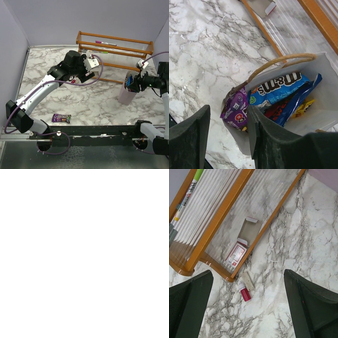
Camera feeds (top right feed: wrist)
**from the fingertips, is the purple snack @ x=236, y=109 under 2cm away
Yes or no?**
No

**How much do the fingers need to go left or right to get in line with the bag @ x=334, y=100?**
14.9cm to the right

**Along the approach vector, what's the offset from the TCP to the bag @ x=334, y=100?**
3.6cm

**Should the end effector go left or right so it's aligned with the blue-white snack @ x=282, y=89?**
Right

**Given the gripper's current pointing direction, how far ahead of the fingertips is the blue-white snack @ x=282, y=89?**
7.7cm

